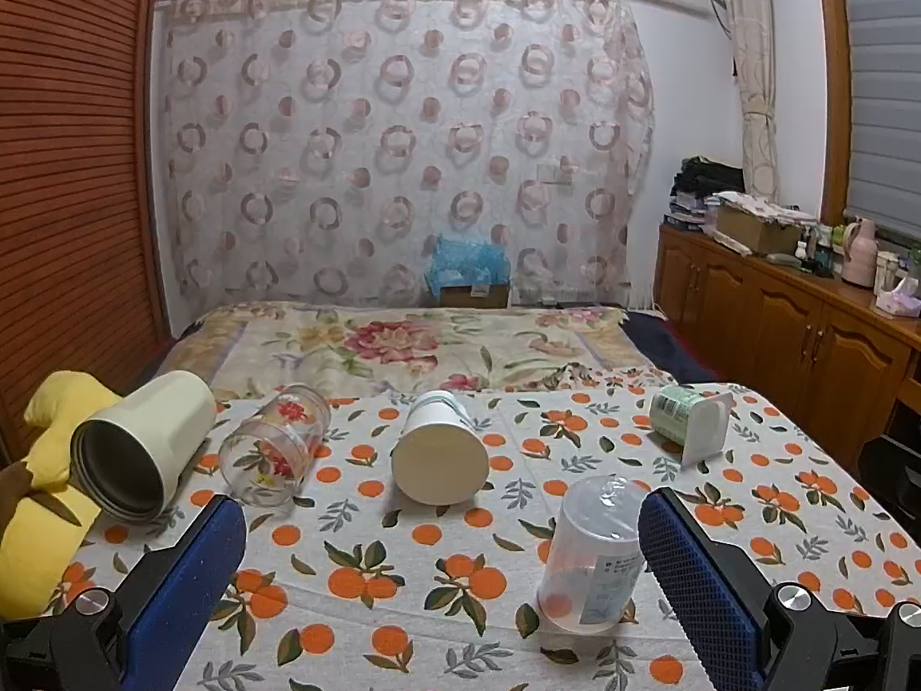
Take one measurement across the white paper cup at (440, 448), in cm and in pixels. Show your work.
True size ≈ 6.8 cm
Opposite edges: (392, 473), (474, 431)
Apparent size = √((474 - 392)² + (473 - 431)²) = 92 px
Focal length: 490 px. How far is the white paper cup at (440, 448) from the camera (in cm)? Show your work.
Distance from the camera = focal length × true size / apparent size = 490 × 6.8 / 92 = 36.2 cm
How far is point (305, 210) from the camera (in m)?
2.095
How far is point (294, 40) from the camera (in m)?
1.780
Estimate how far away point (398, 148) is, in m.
2.038
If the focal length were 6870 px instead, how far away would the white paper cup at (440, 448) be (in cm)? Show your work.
Distance from the camera = focal length × true size / apparent size = 6870 × 6.8 / 92 = 507.8 cm
